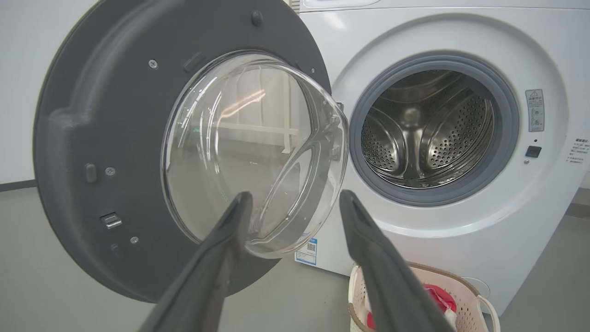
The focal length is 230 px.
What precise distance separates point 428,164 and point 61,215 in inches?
39.10

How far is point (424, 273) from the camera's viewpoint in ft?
1.970

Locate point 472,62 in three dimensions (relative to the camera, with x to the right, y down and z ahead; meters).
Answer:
(0.342, -0.230, 0.424)

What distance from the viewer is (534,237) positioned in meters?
0.487

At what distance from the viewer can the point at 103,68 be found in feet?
0.610

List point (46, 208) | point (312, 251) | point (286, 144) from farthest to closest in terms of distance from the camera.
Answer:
point (312, 251) > point (286, 144) > point (46, 208)

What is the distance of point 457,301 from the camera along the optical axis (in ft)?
1.853

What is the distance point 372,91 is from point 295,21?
0.245 meters

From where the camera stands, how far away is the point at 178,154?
24.7cm

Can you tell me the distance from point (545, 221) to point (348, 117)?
48.6 centimetres

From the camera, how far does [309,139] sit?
41.7cm

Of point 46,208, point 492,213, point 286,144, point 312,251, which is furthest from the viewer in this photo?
point 312,251

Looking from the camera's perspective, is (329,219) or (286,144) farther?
(329,219)

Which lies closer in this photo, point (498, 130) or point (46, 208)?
point (46, 208)

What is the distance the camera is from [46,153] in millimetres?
178

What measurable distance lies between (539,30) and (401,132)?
0.505 meters

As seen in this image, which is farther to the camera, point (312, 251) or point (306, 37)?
point (312, 251)

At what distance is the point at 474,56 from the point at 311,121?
0.347 meters

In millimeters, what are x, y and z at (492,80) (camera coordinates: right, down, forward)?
(383, -196, 426)

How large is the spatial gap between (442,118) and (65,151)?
0.953 m

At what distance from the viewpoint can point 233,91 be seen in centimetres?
27.3

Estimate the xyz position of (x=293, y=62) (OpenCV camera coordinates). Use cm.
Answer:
(-0.5, -19.0, 36.5)

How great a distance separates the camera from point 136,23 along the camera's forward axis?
0.196 meters
